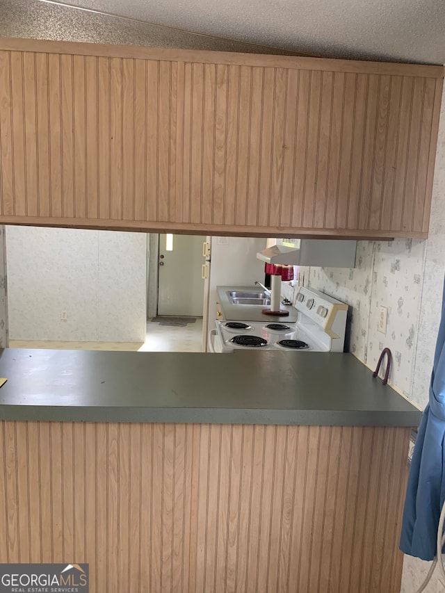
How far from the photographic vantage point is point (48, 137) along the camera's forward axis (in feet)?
5.39

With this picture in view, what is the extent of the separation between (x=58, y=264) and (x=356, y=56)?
4.69 metres

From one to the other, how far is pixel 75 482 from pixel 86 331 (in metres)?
4.28

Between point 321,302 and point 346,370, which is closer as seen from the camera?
point 346,370

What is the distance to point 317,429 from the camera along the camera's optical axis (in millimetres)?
1709

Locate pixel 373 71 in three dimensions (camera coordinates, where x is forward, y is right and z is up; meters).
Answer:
(1.67, 0.53, 0.78)

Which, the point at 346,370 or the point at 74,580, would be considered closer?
the point at 74,580

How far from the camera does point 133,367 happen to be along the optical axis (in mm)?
2062

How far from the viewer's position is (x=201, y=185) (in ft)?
5.57

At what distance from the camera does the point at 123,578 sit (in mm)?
1798

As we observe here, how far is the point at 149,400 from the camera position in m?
1.70

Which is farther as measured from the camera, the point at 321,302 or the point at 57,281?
the point at 57,281

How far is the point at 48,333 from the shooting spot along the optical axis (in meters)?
5.80

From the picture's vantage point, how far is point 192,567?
5.91ft

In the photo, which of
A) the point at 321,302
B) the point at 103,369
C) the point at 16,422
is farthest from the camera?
the point at 321,302

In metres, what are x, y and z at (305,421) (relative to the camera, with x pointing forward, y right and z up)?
(1.67, 0.29, -0.44)

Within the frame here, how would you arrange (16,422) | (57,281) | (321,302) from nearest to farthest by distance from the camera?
(16,422)
(321,302)
(57,281)

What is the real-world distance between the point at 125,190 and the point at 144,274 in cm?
422

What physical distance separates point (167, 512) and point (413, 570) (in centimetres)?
91

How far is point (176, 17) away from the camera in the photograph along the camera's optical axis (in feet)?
5.18

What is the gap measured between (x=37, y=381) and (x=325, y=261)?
1401mm

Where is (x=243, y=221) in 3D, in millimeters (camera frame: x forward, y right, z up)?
(1723, 76, 270)

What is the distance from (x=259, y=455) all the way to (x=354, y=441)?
35cm
